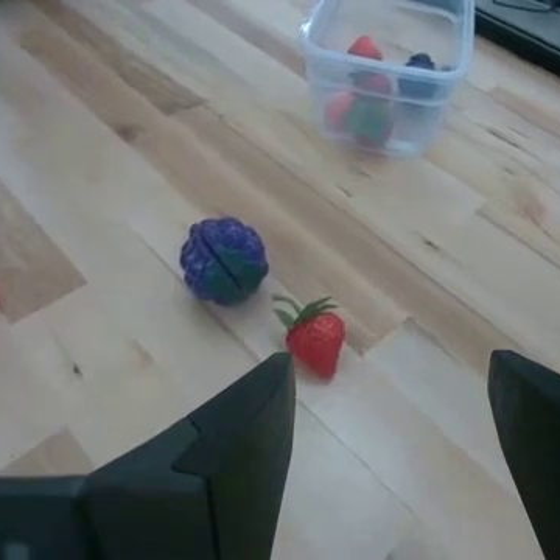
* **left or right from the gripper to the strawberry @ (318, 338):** left
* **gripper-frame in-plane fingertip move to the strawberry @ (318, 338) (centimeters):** left 2.5, down 6.6
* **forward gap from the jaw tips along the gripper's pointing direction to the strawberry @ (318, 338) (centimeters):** 14.6
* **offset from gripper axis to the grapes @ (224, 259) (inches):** left 3.0, down 1.1
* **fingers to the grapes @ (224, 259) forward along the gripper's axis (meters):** 0.165
